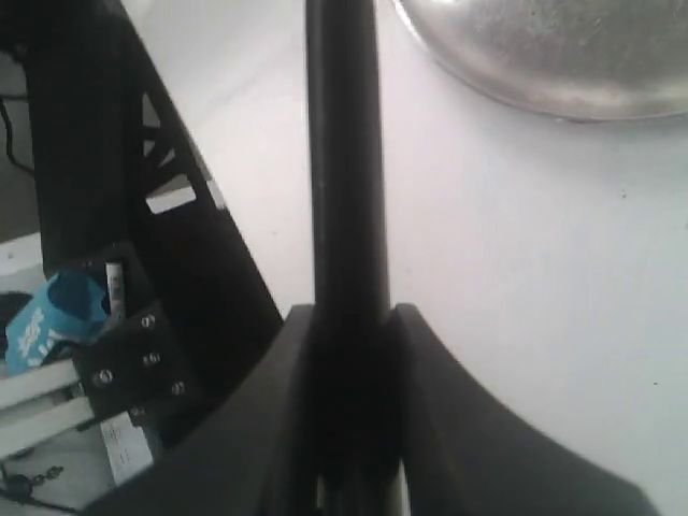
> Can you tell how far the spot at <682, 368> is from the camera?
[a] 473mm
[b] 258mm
[b] 258mm
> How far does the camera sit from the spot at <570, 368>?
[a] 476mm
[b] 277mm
[b] 277mm
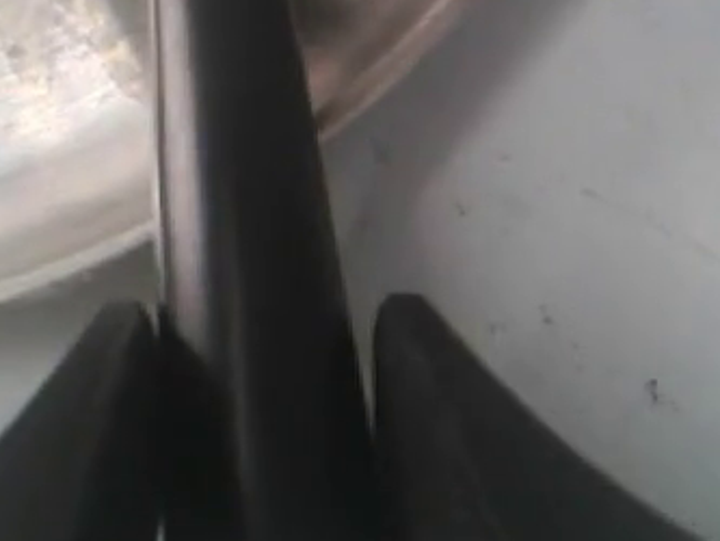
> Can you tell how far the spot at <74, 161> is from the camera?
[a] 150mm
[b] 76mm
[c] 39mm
[a] 150mm
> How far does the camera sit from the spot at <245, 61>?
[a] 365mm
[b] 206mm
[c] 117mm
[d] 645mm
[c] 117mm
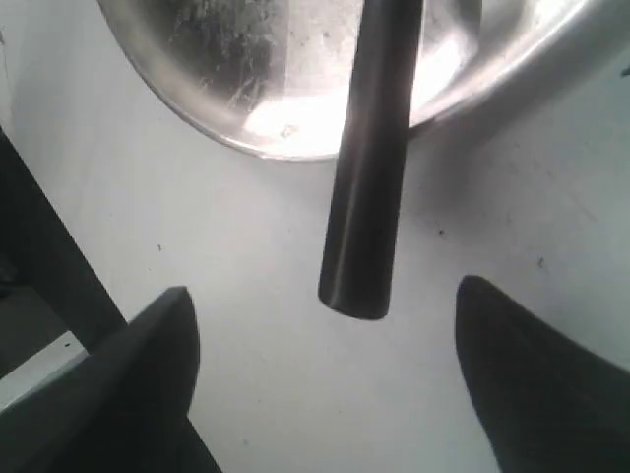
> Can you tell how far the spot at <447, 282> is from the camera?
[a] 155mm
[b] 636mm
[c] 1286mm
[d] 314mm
[a] 155mm
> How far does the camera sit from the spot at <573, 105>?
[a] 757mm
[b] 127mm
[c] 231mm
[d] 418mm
[b] 127mm
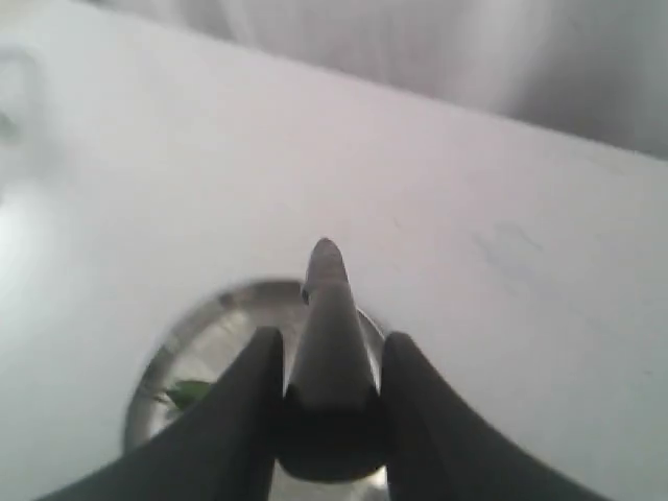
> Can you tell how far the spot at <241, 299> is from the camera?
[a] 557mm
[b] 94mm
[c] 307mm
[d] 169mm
[a] 557mm
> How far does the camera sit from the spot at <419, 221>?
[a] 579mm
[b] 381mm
[a] 579mm
